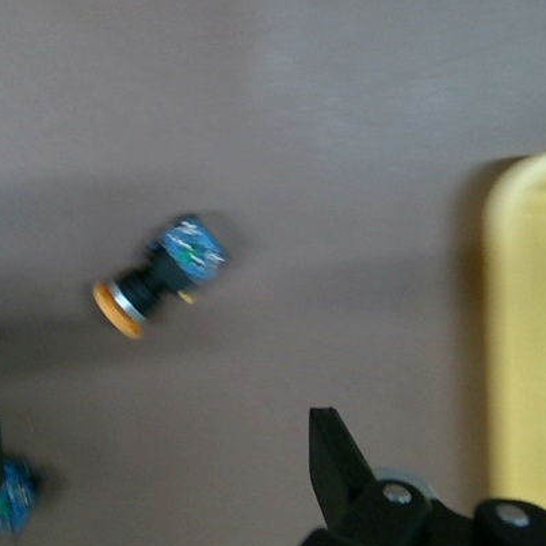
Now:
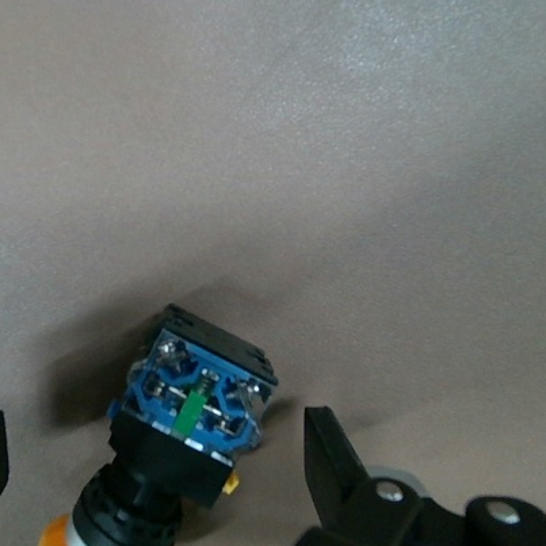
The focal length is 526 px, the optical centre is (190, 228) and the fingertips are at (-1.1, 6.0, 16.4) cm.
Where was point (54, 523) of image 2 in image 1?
[102, 283]
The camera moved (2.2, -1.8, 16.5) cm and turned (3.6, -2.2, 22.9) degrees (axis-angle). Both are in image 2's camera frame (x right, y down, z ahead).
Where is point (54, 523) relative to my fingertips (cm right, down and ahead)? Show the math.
Match in image 1: (102, 283)
Lens distortion: small
Without the rotation = (102, 283) rotated by (-3.6, 2.2, -22.9) degrees = (156, 342)
Shift in y = 342 - 523 = -181 px
Pixels from centre = 342 - 228 = 114 px
Depth = (focal length * move down - pixels from centre * move ahead) / shift = (526 * (-1.8) - 114 * 16.5) / (-181) = (-946.8 - 1881) / (-181) = -2827.8 / (-181) = 15.6 cm
Right of the camera: about -4.1 cm
Down from the camera: about 8.9 cm
From the fingertips = (right, down, depth) - fingertips = (-4.1, 8.9, 15.6) - (-1.1, 6.0, 16.4) = (-3.0, 2.9, -0.8) cm
Between the fingers? no
